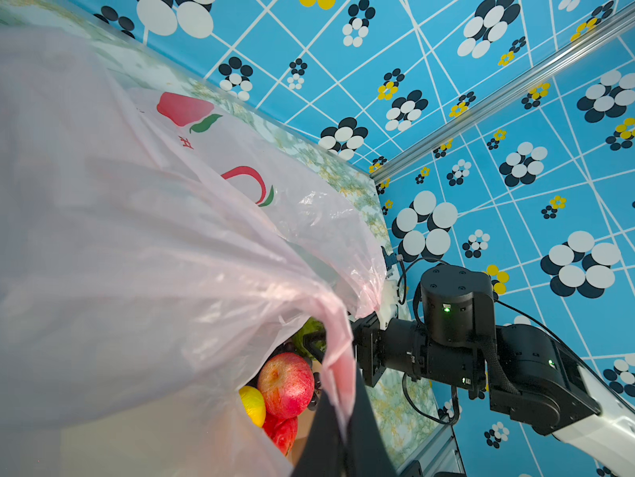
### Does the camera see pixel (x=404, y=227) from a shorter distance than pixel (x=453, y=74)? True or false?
false

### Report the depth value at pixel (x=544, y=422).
approximately 22.7 cm

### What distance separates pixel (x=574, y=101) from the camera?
approximately 58.9 cm

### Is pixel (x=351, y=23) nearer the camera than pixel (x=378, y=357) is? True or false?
false

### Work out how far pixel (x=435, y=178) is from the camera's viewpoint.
approximately 82.5 cm

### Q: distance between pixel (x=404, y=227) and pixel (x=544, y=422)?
approximately 68.7 cm

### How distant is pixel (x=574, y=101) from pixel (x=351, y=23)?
approximately 58.9 cm

